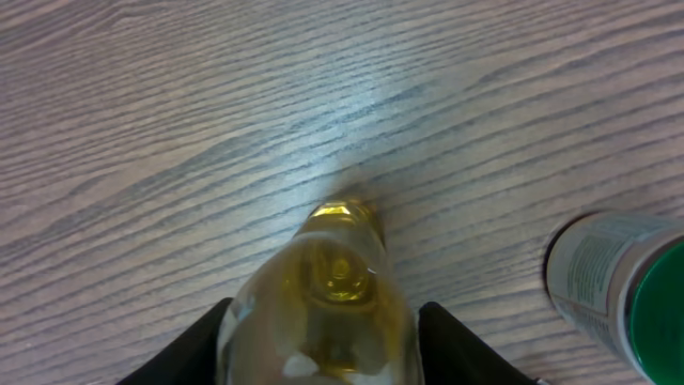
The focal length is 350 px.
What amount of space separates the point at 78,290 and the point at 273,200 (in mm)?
131

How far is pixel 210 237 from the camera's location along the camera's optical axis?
198 mm

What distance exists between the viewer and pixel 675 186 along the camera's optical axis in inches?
7.11

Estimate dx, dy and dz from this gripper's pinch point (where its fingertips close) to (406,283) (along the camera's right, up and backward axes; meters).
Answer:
(0.038, -0.017, -0.098)

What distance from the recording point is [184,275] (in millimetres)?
200

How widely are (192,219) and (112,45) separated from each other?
0.109 meters

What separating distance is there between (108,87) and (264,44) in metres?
0.094

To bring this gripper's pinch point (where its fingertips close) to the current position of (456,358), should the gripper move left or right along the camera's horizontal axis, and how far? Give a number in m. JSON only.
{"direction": "right", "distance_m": 0.023}

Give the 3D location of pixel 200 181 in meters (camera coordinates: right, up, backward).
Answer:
(-0.079, 0.005, -0.197)

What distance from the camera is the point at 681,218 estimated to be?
0.181m

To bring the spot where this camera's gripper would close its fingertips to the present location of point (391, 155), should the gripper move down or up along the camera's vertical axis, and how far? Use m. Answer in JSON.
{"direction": "up", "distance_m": 0.054}

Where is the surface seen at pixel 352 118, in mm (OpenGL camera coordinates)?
(7, 40, -189)

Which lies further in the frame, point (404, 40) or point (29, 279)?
point (29, 279)

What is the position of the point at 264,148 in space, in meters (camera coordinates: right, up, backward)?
(-0.041, 0.024, -0.193)

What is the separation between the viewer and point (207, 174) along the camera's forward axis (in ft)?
0.644

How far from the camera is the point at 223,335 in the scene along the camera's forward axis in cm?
7.4

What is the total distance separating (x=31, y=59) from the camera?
0.654ft

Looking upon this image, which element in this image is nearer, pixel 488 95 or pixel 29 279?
pixel 488 95

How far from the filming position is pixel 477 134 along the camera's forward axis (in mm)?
185

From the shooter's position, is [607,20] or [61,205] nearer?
[607,20]

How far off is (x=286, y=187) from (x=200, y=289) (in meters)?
0.078

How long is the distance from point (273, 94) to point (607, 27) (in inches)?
7.07

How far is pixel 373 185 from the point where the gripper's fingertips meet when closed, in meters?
0.105

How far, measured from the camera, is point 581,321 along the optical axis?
0.158 metres

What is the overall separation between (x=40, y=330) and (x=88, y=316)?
0.106 feet
